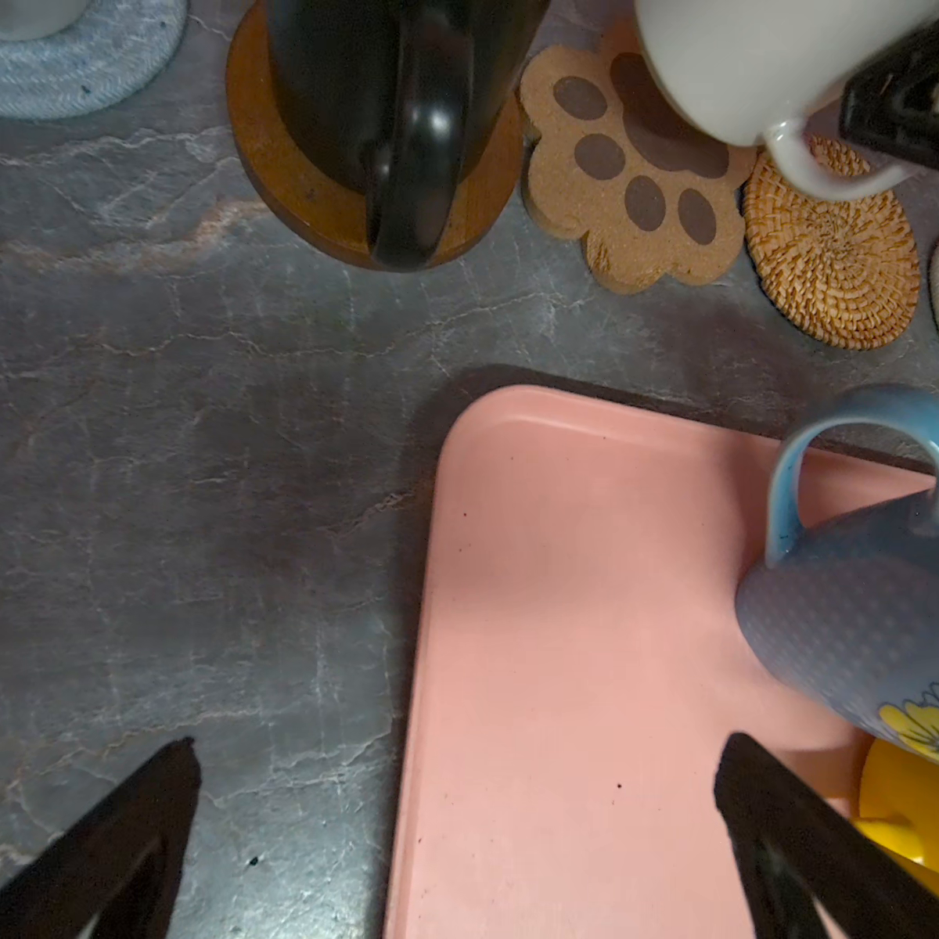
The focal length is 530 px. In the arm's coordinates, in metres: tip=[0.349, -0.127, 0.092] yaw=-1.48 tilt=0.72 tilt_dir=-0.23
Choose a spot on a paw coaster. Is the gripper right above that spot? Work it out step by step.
Paw coaster: pixel (632, 184)
Where the gripper would land: (383, 686)
Offset right in the image ≈ 0.100 m
Offset up in the image ≈ 0.187 m
Image right, in the arm's axes = (cos(yaw), sin(yaw)) = (cos(-1.48), sin(-1.48)) = (0.091, -0.996)
Image up, in the arm's axes = (-sin(yaw), cos(yaw)) = (0.996, 0.091)
Move = offset right × image right + offset up × image up = 0.100 × (0.091, -0.996) + 0.187 × (0.996, 0.091) = (0.195, -0.083) m
Target = tip + move = (0.349, -0.127) + (0.195, -0.083) = (0.544, -0.210) m
Length of the move = √(0.195² + (-0.083)²) = 0.212 m
Lined up (within 0.02 m)? 0.212 ≥ 0.02, so no
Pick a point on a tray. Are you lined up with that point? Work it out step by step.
Tray: pixel (591, 676)
Where the gripper would land: (383, 686)
Offset right in the image ≈ 0.074 m
Offset up in the image ≈ 0.000 m
Image right, in the arm's axes = (cos(yaw), sin(yaw)) = (cos(-1.48), sin(-1.48)) = (0.091, -0.996)
Image up, in the arm's axes = (-sin(yaw), cos(yaw)) = (0.996, 0.091)
Move = offset right × image right + offset up × image up = 0.074 × (0.091, -0.996) + 0.000 × (0.996, 0.091) = (0.007, -0.074) m
Target = tip + move = (0.349, -0.127) + (0.007, -0.074) = (0.356, -0.201) m
Length of the move = √(0.007² + (-0.074)²) = 0.074 m
Lined up (within 0.02 m)? 0.074 ≥ 0.02, so no
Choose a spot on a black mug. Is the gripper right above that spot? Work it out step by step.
Black mug: pixel (372, 128)
Where the gripper would land: (383, 686)
Offset right in the image ≈ -0.014 m
Offset up in the image ≈ 0.154 m
Image right, in the arm's axes = (cos(yaw), sin(yaw)) = (cos(-1.48), sin(-1.48)) = (0.091, -0.996)
Image up, in the arm's axes = (-sin(yaw), cos(yaw)) = (0.996, 0.091)
Move = offset right × image right + offset up × image up = -0.014 × (0.091, -0.996) + 0.154 × (0.996, 0.091) = (0.152, 0.028) m
Target = tip + move = (0.349, -0.127) + (0.152, 0.028) = (0.501, -0.099) m
Length of the move = √(0.152² + 0.028²) = 0.155 m
Lined up (within 0.02 m)? 0.155 ≥ 0.02, so no
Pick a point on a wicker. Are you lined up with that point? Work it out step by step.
Wicker: pixel (831, 252)
Where the gripper would land: (383, 686)
Offset right in the image ≈ 0.211 m
Offset up in the image ≈ 0.177 m
Image right, in the arm's axes = (cos(yaw), sin(yaw)) = (cos(-1.48), sin(-1.48)) = (0.091, -0.996)
Image up, in the arm's axes = (-sin(yaw), cos(yaw)) = (0.996, 0.091)
Move = offset right × image right + offset up × image up = 0.211 × (0.091, -0.996) + 0.177 × (0.996, 0.091) = (0.195, -0.194) m
Target = tip + move = (0.349, -0.127) + (0.195, -0.194) = (0.544, -0.321) m
Length of the move = √(0.195² + (-0.194)²) = 0.275 m
Lined up (within 0.02 m)? 0.275 ≥ 0.02, so no
